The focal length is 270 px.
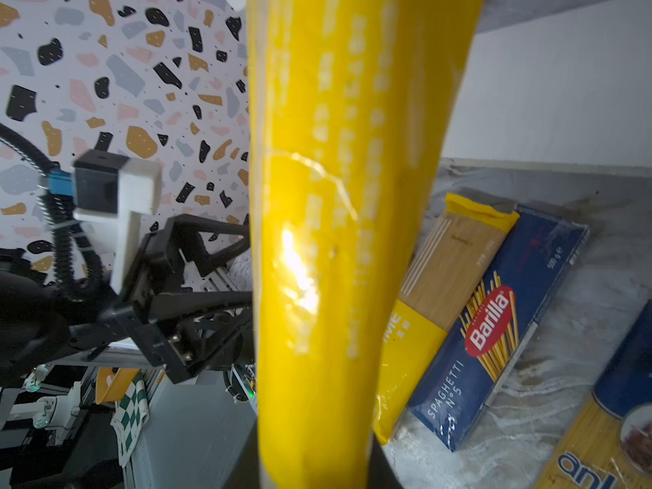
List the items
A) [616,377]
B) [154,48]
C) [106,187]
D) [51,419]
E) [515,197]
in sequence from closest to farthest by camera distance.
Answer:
[106,187]
[616,377]
[515,197]
[154,48]
[51,419]

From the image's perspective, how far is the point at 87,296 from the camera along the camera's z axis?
0.638 ft

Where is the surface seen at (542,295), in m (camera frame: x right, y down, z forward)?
(0.226, 0.050, 0.303)

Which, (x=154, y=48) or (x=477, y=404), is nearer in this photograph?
(x=477, y=404)

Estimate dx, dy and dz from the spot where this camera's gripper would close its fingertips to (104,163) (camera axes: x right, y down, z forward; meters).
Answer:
(-0.137, -0.099, 0.071)

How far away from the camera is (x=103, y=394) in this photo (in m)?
0.825

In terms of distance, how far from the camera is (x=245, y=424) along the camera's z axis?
525 millimetres

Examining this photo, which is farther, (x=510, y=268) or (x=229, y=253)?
(x=510, y=268)

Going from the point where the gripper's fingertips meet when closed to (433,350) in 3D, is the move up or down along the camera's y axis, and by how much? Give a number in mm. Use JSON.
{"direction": "down", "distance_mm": 68}

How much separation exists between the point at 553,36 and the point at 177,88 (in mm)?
665

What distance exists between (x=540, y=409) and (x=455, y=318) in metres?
0.111

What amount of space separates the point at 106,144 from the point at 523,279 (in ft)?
2.461

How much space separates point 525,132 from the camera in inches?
13.32

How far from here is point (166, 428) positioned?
0.674 m

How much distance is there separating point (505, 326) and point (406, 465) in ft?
0.672

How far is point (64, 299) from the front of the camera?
19.1 cm

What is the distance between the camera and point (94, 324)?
19.9 centimetres

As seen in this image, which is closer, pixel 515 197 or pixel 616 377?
pixel 616 377

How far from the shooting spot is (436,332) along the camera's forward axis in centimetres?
33.8

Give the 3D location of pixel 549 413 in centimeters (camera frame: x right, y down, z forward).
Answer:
(22.8, 16.2, 29.6)

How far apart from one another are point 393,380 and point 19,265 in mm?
394

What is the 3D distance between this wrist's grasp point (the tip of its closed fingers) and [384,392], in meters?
0.288

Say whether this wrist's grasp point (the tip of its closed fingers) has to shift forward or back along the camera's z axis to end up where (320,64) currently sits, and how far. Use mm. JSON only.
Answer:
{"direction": "back", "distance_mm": 54}

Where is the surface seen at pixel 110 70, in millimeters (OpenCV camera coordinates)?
(-427, -321, 515)

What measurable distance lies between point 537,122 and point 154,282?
43.7cm

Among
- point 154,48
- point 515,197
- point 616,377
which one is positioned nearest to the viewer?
point 616,377

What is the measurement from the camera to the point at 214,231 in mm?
270
